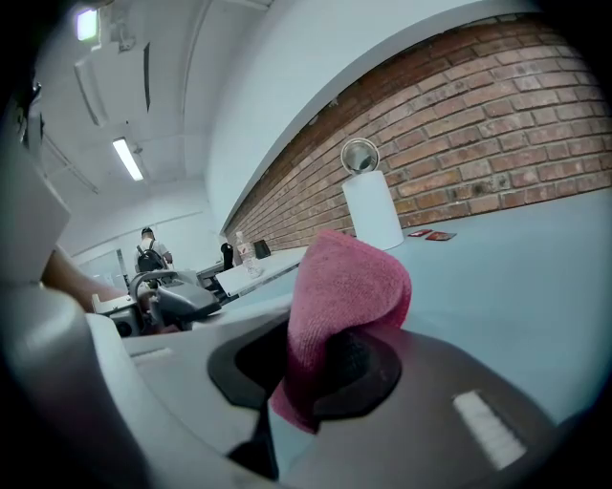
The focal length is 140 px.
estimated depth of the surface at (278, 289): 0.35 m.
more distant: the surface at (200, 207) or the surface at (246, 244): The surface at (200, 207).
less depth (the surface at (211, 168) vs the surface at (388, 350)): The surface at (388, 350).
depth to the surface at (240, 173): 1.25 m.
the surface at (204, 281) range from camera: 2.70 m.
